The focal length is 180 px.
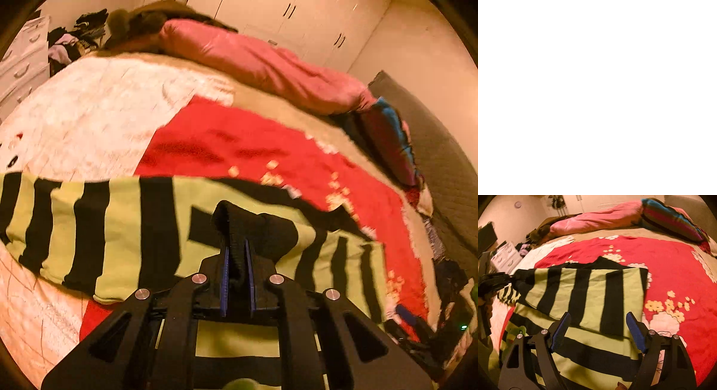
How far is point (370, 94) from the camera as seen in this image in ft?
2.110

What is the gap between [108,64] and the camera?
1.254 ft

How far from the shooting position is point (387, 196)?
494mm

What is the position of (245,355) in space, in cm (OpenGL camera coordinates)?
(0.8, -16.6, -14.0)

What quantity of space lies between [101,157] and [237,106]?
1.174 feet

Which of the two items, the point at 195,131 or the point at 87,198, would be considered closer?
the point at 87,198

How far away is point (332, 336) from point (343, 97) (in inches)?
32.40

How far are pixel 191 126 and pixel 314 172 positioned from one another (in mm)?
262

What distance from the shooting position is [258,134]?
35.4 centimetres

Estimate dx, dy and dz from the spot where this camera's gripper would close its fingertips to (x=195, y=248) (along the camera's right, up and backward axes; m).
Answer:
(-0.046, -0.021, -0.062)

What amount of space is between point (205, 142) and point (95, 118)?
0.771 ft

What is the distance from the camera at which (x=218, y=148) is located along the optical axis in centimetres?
27.9

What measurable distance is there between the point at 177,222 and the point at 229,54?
632mm

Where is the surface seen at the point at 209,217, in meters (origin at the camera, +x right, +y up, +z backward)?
(-0.034, -0.023, -0.219)

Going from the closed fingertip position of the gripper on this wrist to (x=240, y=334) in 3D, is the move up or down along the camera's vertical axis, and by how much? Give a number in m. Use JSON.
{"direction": "down", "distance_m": 0.111}

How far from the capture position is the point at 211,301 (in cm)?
6.6

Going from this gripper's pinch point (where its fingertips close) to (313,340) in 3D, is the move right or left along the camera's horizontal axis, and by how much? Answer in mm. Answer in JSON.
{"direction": "right", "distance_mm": 25}

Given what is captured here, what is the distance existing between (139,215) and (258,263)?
154mm

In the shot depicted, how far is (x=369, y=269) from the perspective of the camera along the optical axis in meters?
0.264

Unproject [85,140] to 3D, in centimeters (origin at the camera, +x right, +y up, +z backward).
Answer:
(-25.8, 9.7, -21.9)

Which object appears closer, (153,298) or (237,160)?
(153,298)

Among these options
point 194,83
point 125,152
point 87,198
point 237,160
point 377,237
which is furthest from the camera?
point 194,83

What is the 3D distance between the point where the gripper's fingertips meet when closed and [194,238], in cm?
8.4

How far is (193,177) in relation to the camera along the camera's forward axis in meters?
0.240

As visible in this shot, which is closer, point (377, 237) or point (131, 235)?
point (131, 235)

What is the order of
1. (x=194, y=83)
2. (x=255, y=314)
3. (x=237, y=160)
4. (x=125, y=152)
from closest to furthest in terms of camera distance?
(x=255, y=314), (x=125, y=152), (x=237, y=160), (x=194, y=83)

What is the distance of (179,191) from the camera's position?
21.8 centimetres
